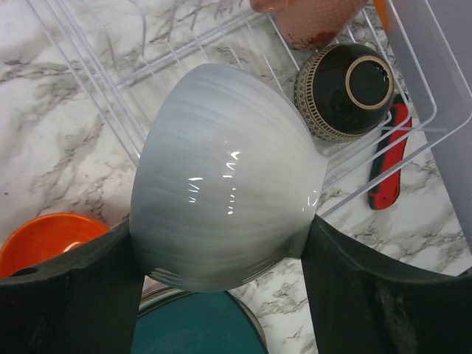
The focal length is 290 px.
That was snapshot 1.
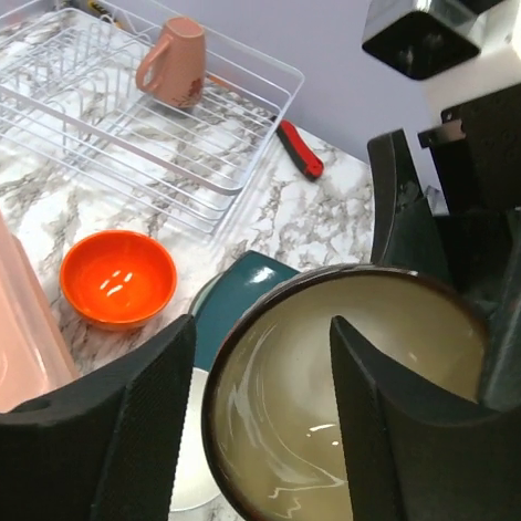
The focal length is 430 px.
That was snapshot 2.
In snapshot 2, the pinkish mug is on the left.
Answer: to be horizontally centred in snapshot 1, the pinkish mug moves left.
